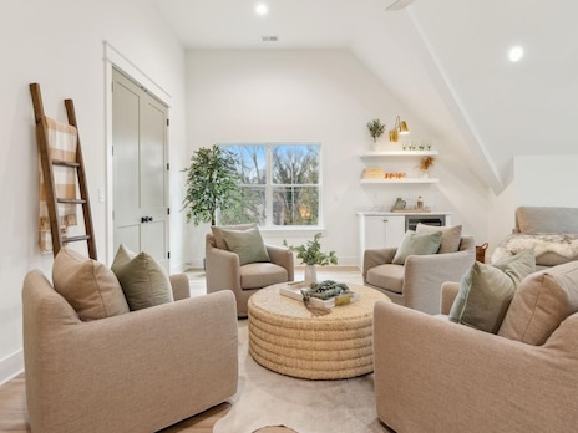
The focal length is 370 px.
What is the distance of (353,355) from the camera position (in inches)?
85.6

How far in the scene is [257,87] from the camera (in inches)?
240

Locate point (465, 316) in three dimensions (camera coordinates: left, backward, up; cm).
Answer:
(-73, -150, -41)

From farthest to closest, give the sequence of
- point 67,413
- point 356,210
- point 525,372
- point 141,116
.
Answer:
point 356,210 → point 141,116 → point 67,413 → point 525,372

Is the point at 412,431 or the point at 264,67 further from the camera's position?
the point at 264,67

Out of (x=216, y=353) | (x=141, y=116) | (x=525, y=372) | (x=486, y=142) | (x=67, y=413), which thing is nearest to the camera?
(x=525, y=372)

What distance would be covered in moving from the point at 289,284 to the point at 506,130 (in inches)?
158

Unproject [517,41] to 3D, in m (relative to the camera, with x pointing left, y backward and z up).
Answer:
(-2.54, -3.98, 1.95)

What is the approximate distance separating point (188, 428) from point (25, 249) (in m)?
1.66

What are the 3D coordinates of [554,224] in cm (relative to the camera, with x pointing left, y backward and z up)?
(-366, -495, -11)

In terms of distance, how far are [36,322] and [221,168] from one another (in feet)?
13.6

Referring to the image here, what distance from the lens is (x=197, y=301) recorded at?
1.81 meters

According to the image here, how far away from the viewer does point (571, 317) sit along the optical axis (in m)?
1.13

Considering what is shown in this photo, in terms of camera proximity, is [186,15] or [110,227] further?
[186,15]

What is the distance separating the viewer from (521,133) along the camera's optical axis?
5.00m

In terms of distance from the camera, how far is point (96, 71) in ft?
11.0

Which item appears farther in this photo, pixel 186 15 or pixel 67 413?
pixel 186 15

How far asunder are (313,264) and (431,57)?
3032 mm

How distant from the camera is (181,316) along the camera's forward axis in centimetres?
173

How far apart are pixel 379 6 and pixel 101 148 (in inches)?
134

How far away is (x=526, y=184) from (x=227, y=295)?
5.22m

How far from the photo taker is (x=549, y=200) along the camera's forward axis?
5310 mm

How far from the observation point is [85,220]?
3.00m
